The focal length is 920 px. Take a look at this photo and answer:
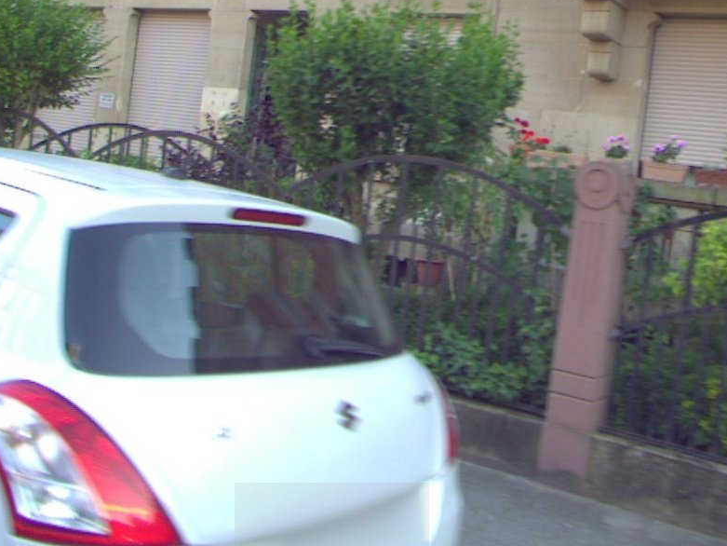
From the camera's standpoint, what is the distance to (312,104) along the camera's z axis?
19.1 feet

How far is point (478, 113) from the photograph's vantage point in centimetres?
585

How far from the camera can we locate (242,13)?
14288mm

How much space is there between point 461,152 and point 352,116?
74cm

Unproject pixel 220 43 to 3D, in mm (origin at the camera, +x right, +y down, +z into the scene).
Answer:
(-2258, -3514, 14551)

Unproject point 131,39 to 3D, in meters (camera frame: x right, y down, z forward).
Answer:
(-3.96, -3.87, 15.82)

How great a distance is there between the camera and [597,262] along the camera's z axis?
15.9ft

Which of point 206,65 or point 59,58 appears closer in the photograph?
point 59,58

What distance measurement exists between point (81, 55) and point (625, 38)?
6.11 meters

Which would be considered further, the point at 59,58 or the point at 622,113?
the point at 622,113

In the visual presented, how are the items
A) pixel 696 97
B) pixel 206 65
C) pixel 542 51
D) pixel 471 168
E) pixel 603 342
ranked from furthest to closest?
pixel 206 65
pixel 542 51
pixel 696 97
pixel 471 168
pixel 603 342

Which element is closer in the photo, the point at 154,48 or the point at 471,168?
the point at 471,168

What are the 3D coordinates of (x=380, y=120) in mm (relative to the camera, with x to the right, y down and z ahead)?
(113, -944, 5859)

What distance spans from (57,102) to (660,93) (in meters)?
6.64

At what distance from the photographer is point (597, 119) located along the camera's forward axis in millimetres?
10759

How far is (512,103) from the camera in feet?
21.1

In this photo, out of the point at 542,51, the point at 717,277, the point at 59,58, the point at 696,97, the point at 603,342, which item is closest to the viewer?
the point at 603,342

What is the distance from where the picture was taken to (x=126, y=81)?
15.9 metres

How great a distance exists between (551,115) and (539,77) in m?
0.49

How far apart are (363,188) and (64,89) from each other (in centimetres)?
350

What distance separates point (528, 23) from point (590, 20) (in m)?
1.20

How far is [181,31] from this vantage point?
15.3m

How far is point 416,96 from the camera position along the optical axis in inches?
228
